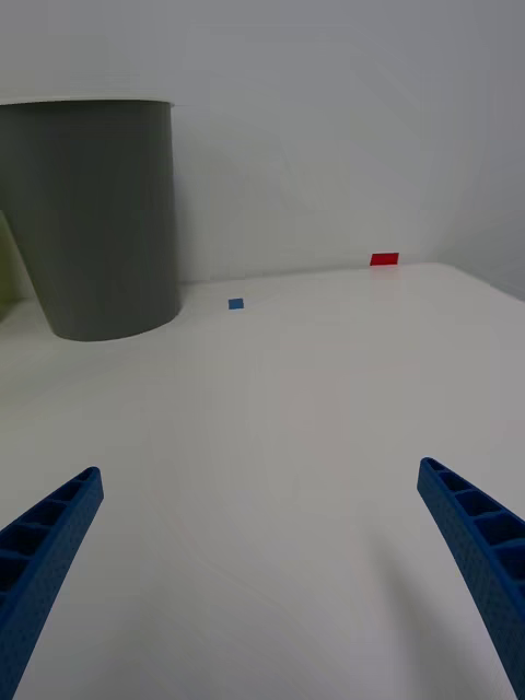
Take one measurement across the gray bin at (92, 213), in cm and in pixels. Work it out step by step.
True size ≈ 23.0 cm
Opposite edges: (82, 100), (95, 341)
Size in the image = √((95 - 82)² + (341 - 100)²) = 241 px
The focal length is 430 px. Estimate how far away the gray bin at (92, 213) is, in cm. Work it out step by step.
Depth = focal length × true size / size in the image = 430 × 23.0 / 241 = 41.0 cm
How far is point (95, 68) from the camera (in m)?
0.500
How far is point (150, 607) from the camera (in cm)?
19.5
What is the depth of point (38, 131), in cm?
36.0
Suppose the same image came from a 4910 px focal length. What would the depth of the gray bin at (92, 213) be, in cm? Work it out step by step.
Depth = focal length × true size / size in the image = 4910 × 23.0 / 241 = 468.6 cm
